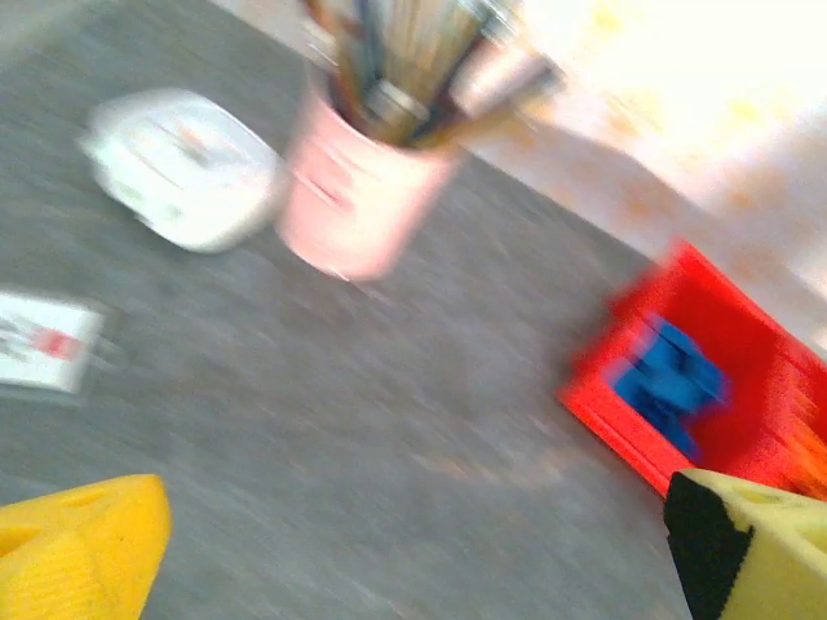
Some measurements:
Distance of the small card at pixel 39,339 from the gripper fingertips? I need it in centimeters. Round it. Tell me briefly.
24 cm from the fingertips.

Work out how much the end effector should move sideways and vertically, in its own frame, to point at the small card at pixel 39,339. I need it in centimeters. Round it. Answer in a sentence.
Move 18 cm left and 5 cm down.

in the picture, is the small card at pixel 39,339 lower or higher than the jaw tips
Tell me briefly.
In the picture, the small card at pixel 39,339 appears higher than the jaw tips.

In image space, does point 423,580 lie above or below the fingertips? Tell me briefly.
In the picture, point 423,580 is below the fingertips.

